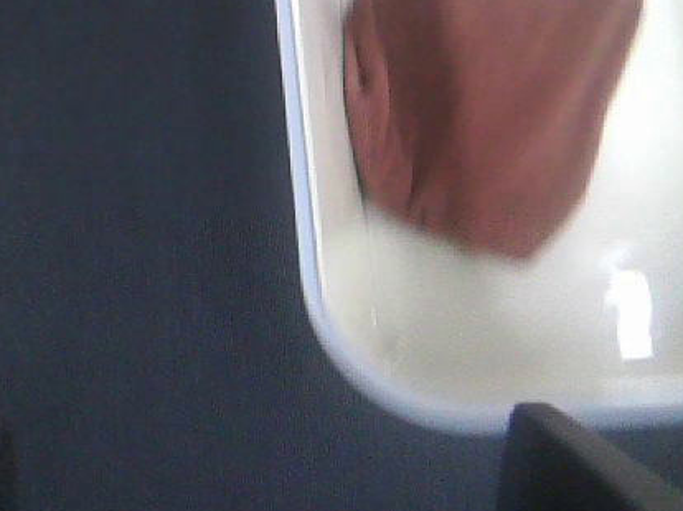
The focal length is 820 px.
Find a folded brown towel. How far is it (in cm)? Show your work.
Location: (487, 107)
Opposite edges: (344, 40), (604, 121)
Apparent size = √((604 − 344)² + (121 − 40)²) = 272 px
Physical size ≈ 14.4 cm
Distance = focal length × physical size / apparent size = 820 × 14.4 / 272 = 43.4 cm
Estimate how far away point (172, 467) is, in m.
0.444
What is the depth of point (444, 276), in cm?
43.7
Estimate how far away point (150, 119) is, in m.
0.484
